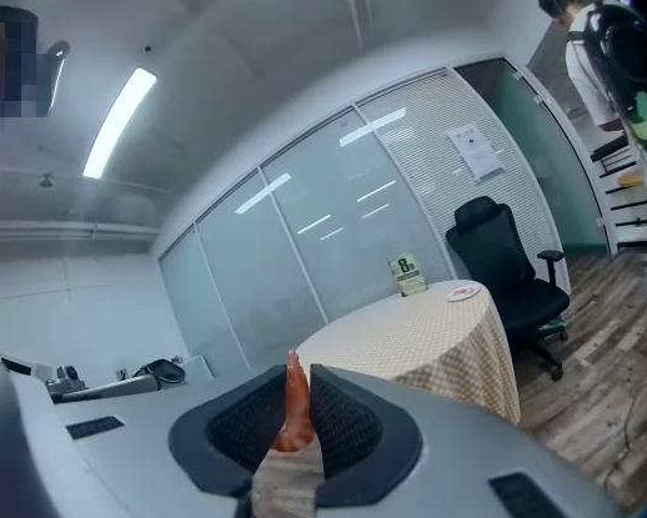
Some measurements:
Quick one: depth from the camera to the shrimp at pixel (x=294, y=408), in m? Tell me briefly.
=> It's 0.09 m away.
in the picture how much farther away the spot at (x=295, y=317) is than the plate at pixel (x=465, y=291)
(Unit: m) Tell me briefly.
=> 0.92 m farther.
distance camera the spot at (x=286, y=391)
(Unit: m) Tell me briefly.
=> About 0.09 m from the camera.
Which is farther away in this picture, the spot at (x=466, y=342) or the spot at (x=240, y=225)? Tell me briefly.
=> the spot at (x=240, y=225)
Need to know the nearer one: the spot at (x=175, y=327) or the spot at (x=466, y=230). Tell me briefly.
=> That would be the spot at (x=466, y=230).
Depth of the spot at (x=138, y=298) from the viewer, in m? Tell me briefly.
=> About 1.81 m.
